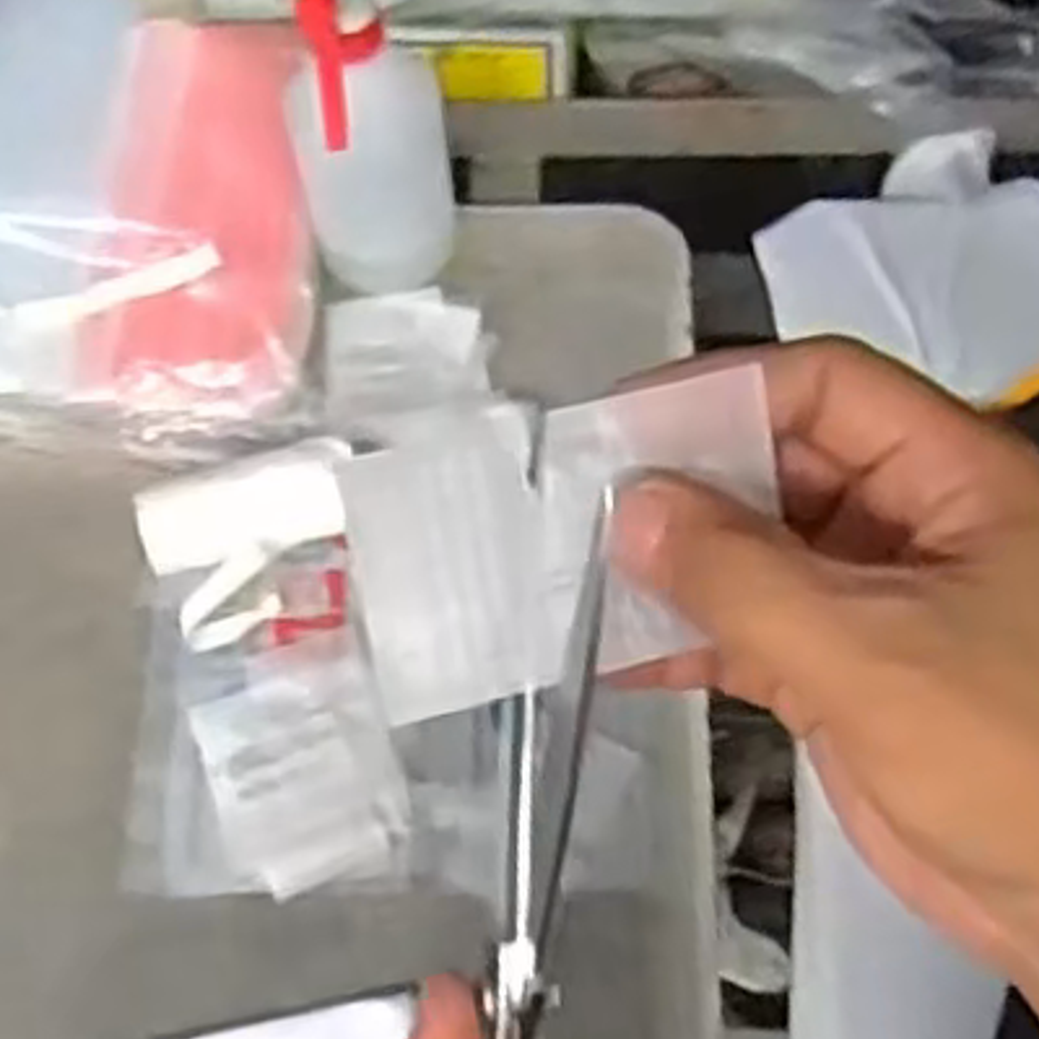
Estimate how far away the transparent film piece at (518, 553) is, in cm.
30.3
